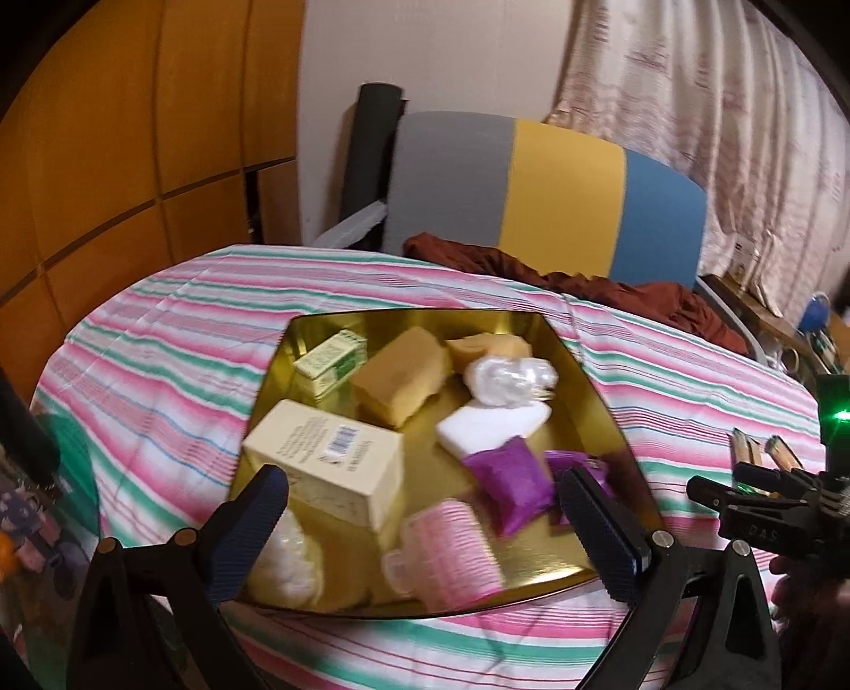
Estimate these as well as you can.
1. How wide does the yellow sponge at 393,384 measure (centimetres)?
It measures about 5.8 cm.
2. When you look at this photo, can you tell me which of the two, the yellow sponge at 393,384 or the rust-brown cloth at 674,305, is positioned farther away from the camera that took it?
The rust-brown cloth is further away.
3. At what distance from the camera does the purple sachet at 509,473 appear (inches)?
8.1 in or so.
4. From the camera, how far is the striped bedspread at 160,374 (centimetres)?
I'd say 30.2 cm.
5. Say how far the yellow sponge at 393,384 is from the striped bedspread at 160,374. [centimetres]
It comes to 29.7 cm.
